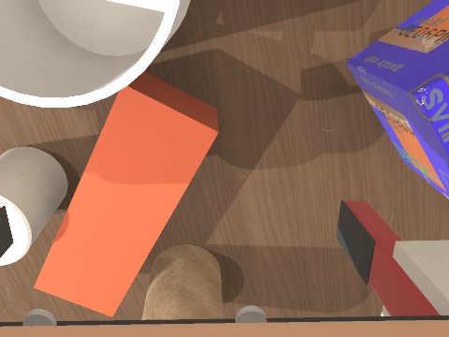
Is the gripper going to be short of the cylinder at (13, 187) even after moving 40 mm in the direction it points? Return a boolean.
true
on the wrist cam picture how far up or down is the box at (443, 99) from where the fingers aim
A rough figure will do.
up: 33 mm
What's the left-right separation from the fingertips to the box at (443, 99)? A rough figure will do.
right: 92 mm
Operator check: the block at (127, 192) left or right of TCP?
left
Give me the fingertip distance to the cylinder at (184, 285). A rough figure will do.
104 mm
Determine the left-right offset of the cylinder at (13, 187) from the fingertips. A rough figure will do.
left: 81 mm
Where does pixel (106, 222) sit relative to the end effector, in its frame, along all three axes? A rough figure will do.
left: 40 mm, down: 37 mm, forward: 65 mm
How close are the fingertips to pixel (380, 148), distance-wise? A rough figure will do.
151 mm
